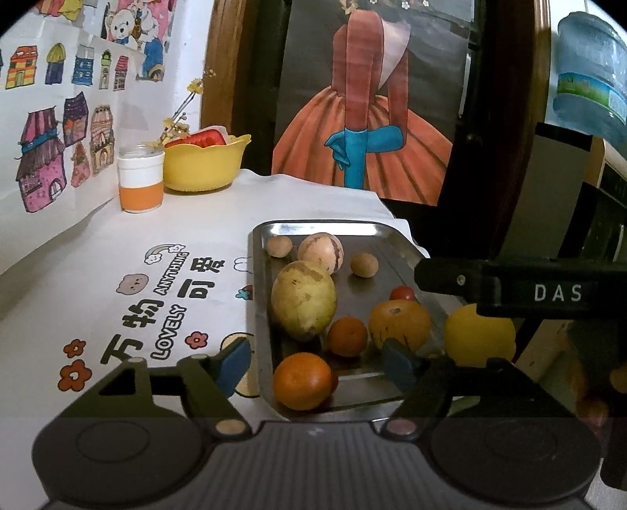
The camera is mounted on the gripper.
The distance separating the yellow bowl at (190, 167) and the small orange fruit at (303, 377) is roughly 43 centimeters.
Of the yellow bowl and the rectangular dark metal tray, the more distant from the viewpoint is the yellow bowl.
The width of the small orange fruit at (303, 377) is 3 centimeters.
